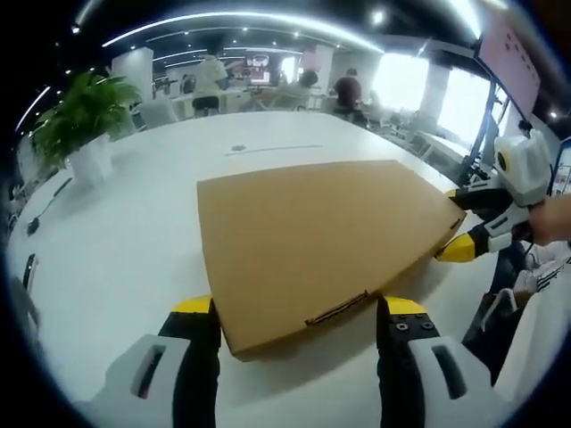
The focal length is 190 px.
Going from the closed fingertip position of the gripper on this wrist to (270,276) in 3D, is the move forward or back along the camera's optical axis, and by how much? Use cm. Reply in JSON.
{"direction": "back", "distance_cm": 2.4}

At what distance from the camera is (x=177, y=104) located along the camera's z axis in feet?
6.953

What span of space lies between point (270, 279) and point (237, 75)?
3.757 meters

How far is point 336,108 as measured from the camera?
132.50 inches

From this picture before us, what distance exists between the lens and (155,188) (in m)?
0.302

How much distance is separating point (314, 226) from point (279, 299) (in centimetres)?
6.0

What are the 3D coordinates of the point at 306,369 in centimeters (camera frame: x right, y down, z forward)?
(0.9, 13.5, 12.7)

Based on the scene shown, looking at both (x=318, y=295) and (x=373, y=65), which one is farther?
(x=373, y=65)

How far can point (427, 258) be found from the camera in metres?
0.134

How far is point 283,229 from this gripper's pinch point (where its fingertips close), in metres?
0.043

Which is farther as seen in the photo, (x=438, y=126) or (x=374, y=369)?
(x=438, y=126)

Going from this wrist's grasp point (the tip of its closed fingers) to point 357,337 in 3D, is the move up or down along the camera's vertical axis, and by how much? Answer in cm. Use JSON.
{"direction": "down", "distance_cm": 6.9}

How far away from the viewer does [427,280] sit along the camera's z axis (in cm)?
20.9

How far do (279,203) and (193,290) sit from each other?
136 mm

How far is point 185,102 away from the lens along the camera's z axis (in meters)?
2.163

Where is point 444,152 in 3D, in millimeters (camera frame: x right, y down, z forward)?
(1639, -721, 1501)

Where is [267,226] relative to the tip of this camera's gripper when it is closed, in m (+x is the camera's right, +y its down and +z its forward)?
(-0.017, -0.044, 0.004)

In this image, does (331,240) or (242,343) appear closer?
(242,343)

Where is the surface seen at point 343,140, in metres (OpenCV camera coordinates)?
(0.172, -0.281, 0.633)

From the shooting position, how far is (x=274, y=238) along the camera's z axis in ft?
0.398

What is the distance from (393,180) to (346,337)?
0.185m

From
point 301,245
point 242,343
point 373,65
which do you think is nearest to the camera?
point 242,343

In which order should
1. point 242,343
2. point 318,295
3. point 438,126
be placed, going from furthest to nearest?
point 438,126
point 318,295
point 242,343

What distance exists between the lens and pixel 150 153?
0.435m

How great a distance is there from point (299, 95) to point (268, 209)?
2580 millimetres

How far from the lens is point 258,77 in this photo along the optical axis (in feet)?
8.600

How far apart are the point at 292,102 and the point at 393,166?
2424mm
